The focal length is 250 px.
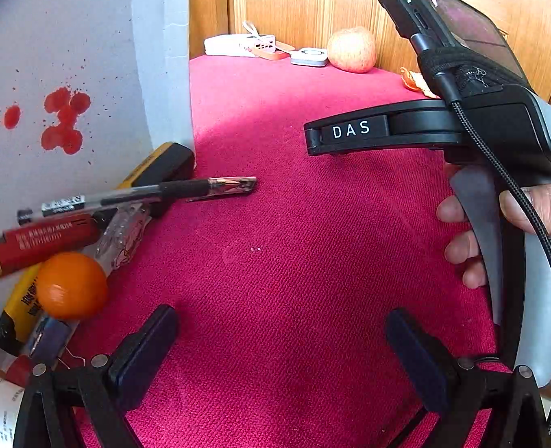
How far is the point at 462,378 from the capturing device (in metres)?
0.048

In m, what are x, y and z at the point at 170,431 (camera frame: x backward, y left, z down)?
(-0.074, 0.047, 0.089)

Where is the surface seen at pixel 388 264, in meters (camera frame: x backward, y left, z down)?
(-0.126, -0.061, 0.021)

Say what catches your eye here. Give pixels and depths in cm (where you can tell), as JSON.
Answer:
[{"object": "pen", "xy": [139, 195], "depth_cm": 11.1}, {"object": "white box", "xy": [42, 77]}]

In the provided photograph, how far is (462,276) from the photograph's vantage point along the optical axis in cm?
11.8

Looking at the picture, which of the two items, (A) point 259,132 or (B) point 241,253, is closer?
(B) point 241,253

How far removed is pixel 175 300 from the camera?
0.115 m

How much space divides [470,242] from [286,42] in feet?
1.728

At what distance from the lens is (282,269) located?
12.6 cm

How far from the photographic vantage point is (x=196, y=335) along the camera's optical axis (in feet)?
0.342

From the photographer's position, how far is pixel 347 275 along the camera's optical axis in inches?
4.84

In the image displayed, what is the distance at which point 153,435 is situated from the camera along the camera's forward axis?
7.1 cm

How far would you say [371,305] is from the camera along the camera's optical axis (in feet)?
0.367

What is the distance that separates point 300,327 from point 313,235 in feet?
0.174

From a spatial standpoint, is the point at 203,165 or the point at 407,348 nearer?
the point at 407,348

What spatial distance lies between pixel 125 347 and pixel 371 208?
5.93 inches

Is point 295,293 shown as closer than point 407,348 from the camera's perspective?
No

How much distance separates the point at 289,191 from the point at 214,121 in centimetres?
12.7
